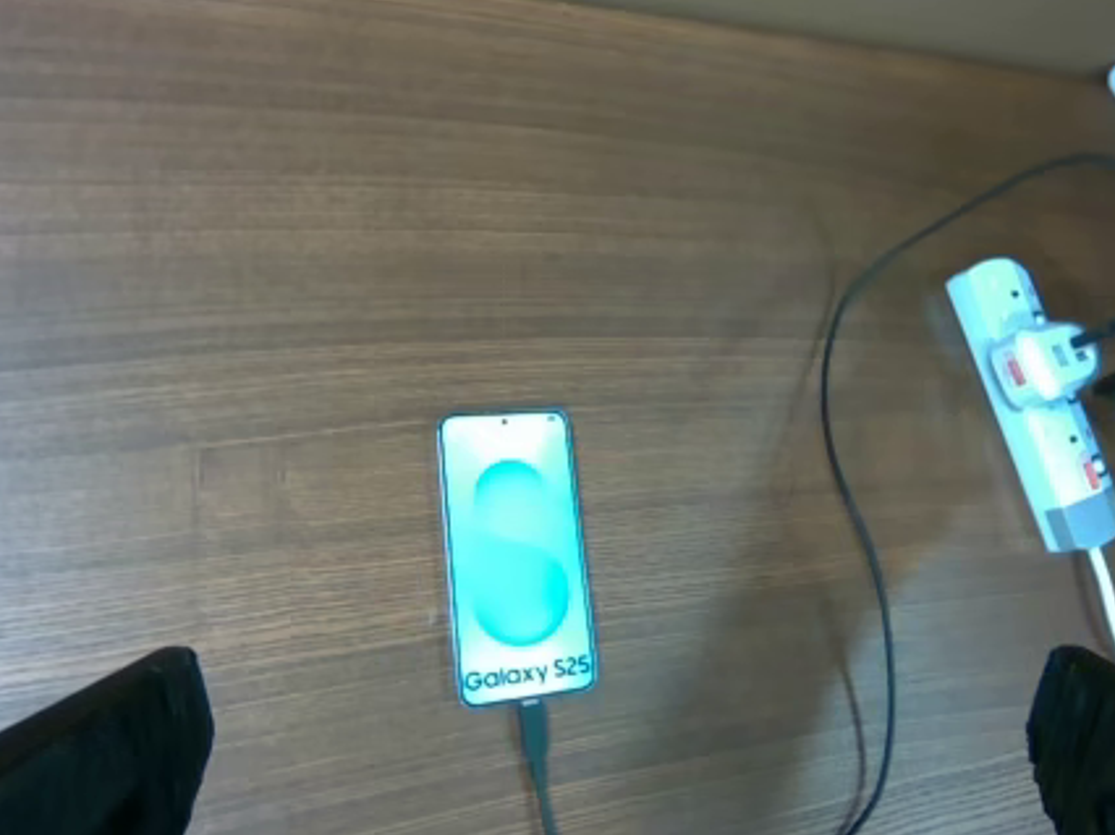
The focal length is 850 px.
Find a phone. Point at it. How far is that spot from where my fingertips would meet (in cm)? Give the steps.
Where the fingertips would meet: pixel (618, 693), depth ≈ 9.5 cm
Phone: pixel (524, 634), depth ≈ 42.8 cm
Ahead = object depth - fingertip depth = 42.8 - 9.5 = 33.3 cm
Right of the fingertips ≈ -5.1 cm
Down from the fingertips ≈ 8.8 cm
Distance = sqrt(ahead^2 + right^2 + down^2) = sqrt(33.3^2 + (-5.1)^2 + 8.8^2) = 34.8 cm
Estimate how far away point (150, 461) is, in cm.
39.4
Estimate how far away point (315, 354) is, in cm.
43.5
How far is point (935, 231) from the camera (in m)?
0.62
